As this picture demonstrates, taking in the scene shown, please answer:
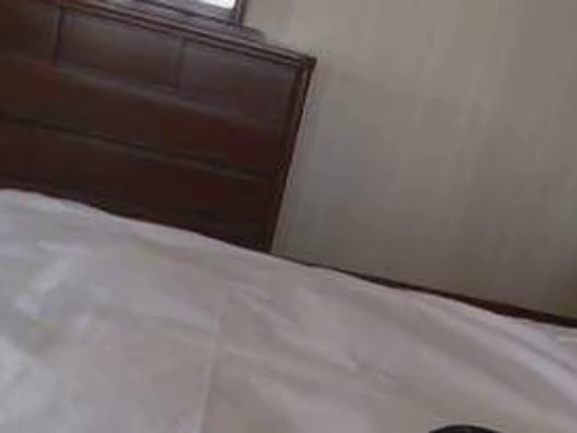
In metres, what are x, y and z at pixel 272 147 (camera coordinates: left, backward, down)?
(0.043, -2.695, -0.215)

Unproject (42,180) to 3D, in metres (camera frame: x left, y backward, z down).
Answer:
(0.752, -2.657, -0.103)

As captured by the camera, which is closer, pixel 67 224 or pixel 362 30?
pixel 67 224

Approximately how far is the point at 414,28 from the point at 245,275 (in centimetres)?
218.0

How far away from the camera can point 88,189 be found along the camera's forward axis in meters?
2.673

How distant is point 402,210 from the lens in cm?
327.5

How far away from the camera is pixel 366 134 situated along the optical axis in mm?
3197

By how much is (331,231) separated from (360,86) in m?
0.564

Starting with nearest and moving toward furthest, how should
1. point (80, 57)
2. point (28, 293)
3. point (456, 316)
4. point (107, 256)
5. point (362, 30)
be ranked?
point (28, 293) < point (107, 256) < point (456, 316) < point (80, 57) < point (362, 30)

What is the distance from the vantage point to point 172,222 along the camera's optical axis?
107.26 inches

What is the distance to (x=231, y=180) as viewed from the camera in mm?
2709

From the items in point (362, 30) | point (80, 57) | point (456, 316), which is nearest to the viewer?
point (456, 316)

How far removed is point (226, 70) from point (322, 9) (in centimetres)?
62.1

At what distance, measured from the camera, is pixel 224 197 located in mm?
2720

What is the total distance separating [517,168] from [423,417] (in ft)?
8.541

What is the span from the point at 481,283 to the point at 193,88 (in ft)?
4.829

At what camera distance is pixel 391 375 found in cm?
91.5

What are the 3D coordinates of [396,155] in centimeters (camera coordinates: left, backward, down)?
(-42.4, -322.5, -23.2)

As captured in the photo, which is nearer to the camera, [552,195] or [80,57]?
[80,57]

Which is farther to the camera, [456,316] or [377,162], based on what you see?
[377,162]

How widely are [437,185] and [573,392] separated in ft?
7.437

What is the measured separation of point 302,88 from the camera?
2672 mm

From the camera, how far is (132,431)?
0.665m
